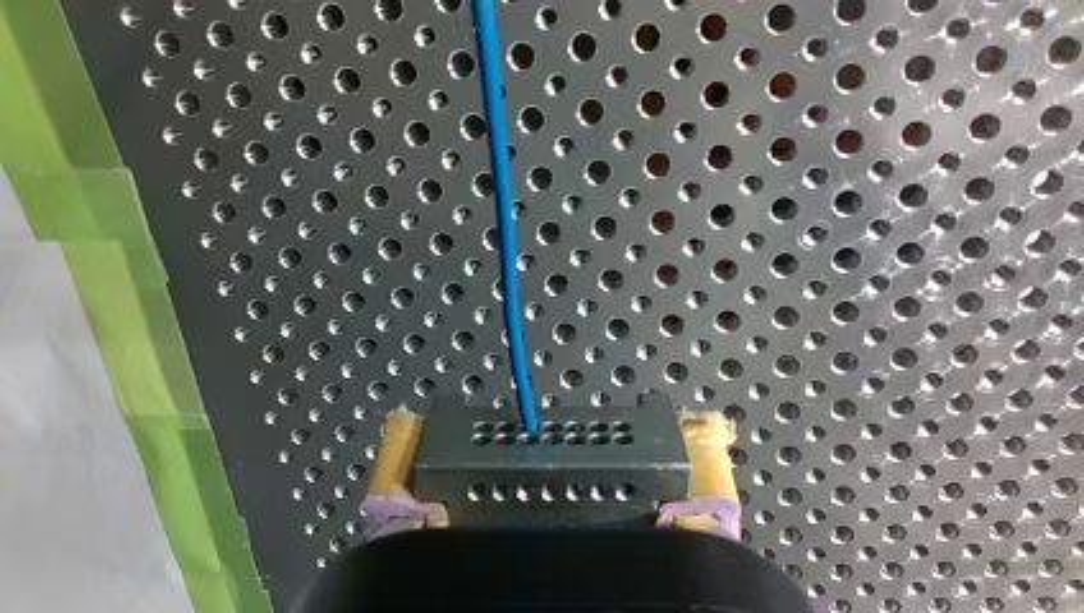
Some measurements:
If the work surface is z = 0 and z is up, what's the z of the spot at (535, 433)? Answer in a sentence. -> It's 15.9 cm up.
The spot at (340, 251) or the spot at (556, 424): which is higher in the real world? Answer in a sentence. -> It's the spot at (556, 424).
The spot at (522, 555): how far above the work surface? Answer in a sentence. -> Its height is 19.7 cm.
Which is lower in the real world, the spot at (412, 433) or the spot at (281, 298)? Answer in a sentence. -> The spot at (281, 298) is lower.
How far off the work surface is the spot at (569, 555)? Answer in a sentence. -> Its height is 19.7 cm.
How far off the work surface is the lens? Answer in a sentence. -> The camera is at 25.7 cm.
